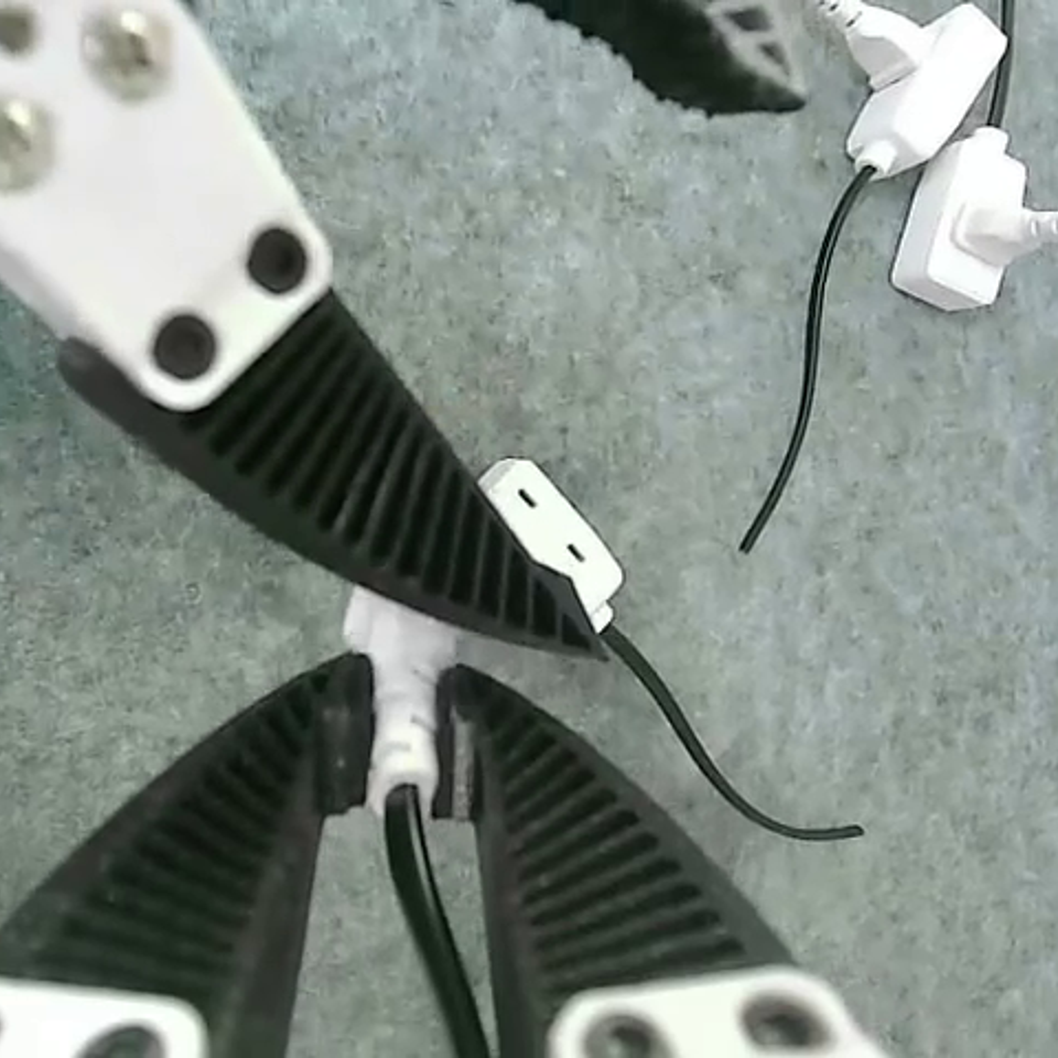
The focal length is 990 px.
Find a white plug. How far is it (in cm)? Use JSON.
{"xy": [909, 120], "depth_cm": 31.5}
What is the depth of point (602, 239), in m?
0.308
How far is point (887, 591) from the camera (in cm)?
34.4
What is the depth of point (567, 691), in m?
0.304
